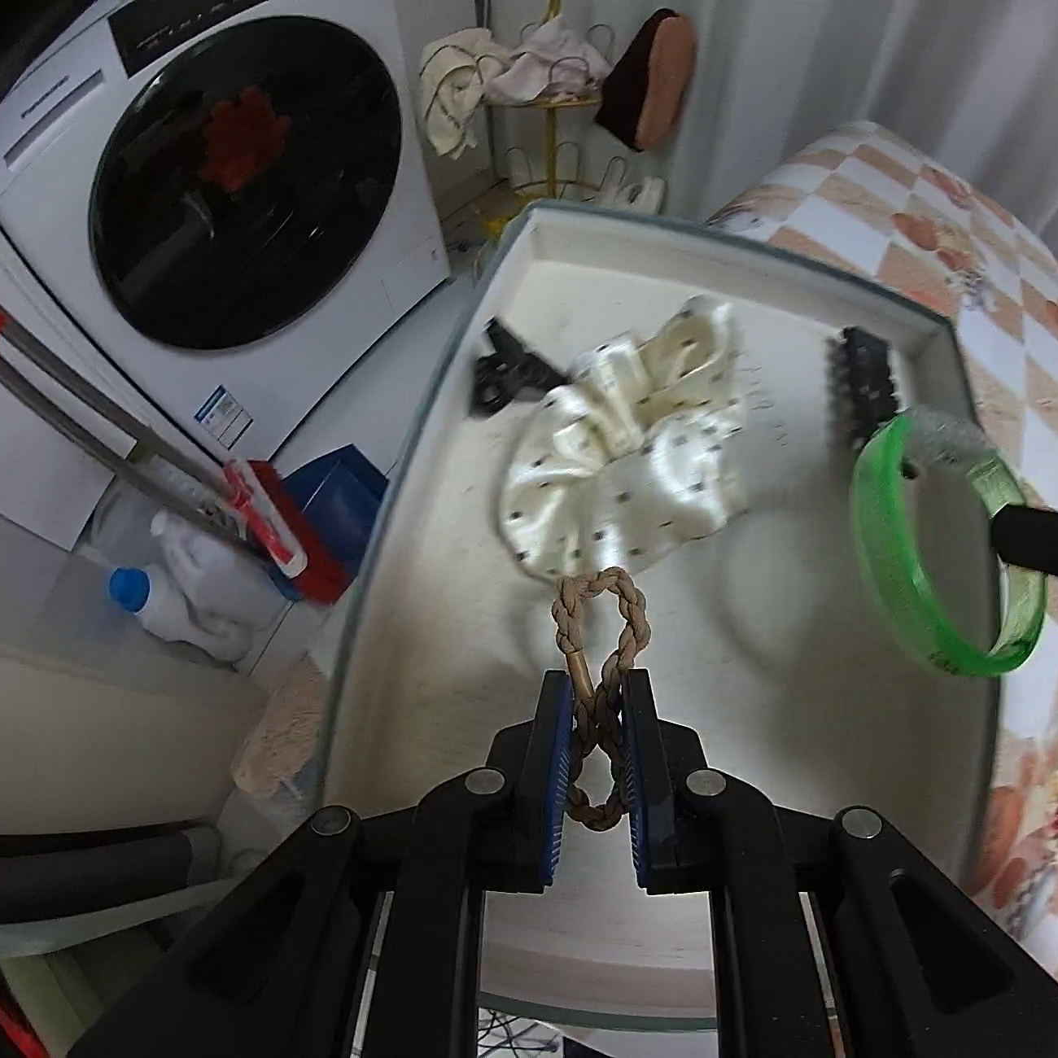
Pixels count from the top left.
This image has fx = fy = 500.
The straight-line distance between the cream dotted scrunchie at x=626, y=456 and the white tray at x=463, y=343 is 0.07 m.
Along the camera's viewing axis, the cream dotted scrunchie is 0.15 m out.
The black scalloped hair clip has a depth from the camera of 0.18 m.
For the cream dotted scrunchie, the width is 0.09 m.
